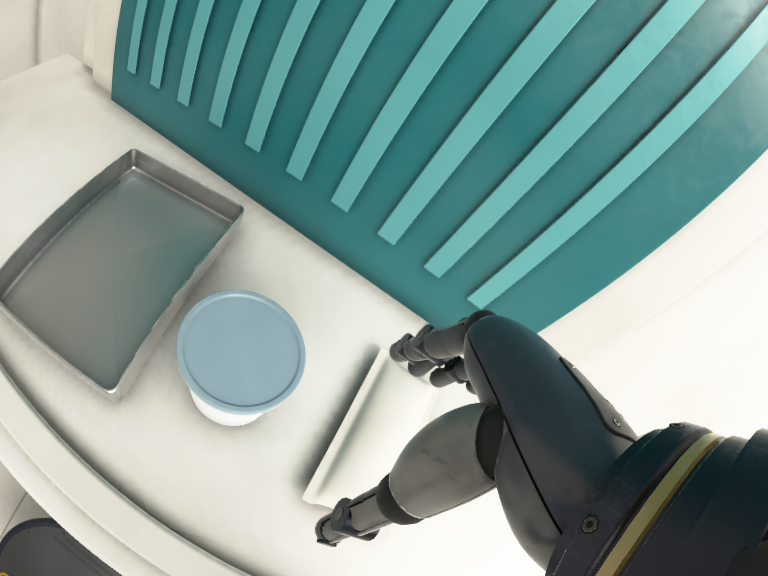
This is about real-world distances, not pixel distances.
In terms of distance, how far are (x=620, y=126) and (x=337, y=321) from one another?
0.42m

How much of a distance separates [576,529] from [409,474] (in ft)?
0.19

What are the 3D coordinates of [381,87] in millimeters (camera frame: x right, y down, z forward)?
(-3, -221, 338)

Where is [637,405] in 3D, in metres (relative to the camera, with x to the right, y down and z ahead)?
(0.513, 0.238, 0.541)

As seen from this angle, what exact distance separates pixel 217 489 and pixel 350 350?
24.4 centimetres

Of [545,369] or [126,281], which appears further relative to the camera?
[126,281]

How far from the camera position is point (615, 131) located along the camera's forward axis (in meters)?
0.28

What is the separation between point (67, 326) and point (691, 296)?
32.10 inches

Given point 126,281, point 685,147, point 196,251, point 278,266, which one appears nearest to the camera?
point 685,147

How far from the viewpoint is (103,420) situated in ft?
0.83

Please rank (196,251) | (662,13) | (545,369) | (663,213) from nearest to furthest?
1. (545,369)
2. (662,13)
3. (663,213)
4. (196,251)

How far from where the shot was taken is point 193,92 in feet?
1.35

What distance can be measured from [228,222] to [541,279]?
44.2 centimetres

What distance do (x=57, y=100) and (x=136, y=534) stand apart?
2.490 feet

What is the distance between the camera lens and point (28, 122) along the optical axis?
338 mm

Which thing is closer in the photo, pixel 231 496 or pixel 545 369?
pixel 545 369

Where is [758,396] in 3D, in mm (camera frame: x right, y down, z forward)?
(799, 231, 396)

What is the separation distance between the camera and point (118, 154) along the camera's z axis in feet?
1.38

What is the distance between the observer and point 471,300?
1.578 ft

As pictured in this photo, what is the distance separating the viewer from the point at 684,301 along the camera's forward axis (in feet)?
1.24

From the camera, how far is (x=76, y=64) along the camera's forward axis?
45.9cm

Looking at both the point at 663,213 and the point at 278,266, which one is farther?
the point at 278,266

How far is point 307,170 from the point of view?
44.3 cm
